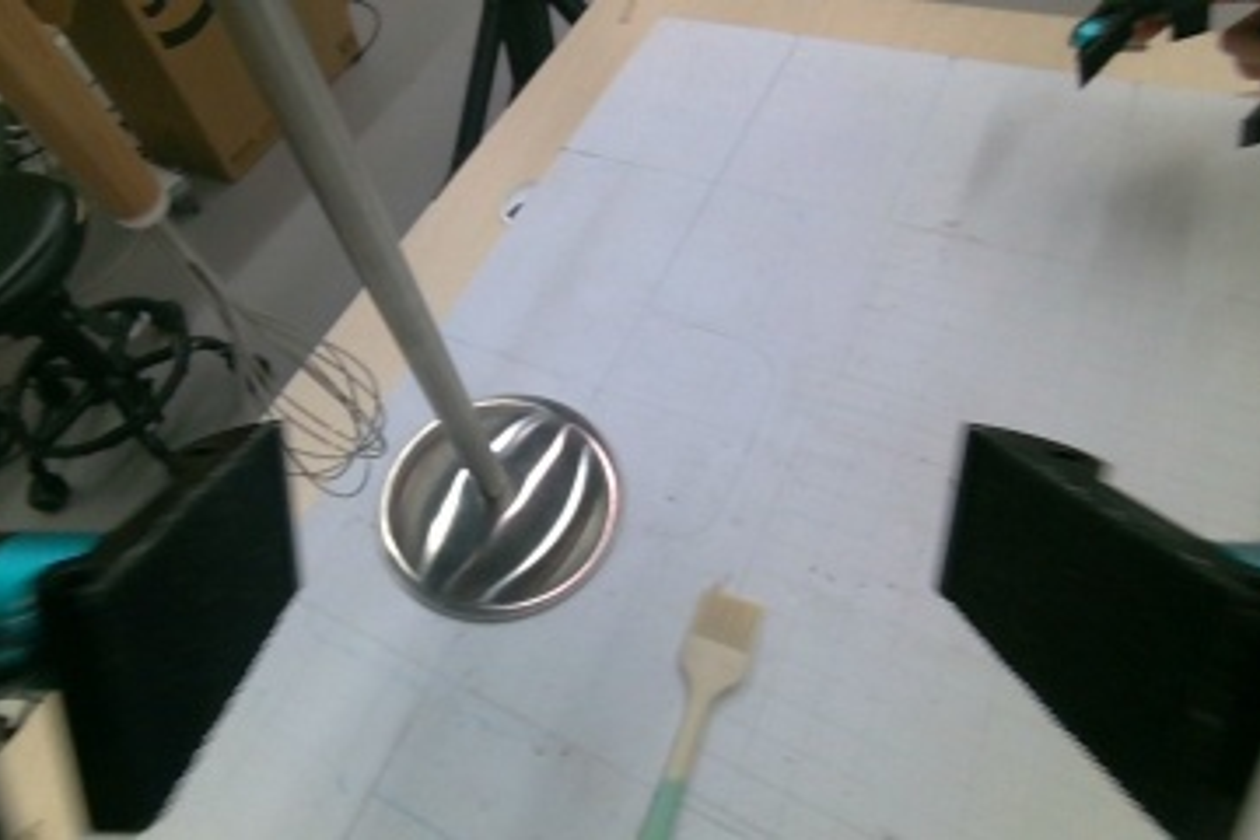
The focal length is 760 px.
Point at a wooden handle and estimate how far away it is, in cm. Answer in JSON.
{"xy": [54, 99], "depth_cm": 17.8}
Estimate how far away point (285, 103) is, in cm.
21.9
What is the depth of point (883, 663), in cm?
37.4
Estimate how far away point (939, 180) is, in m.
0.537
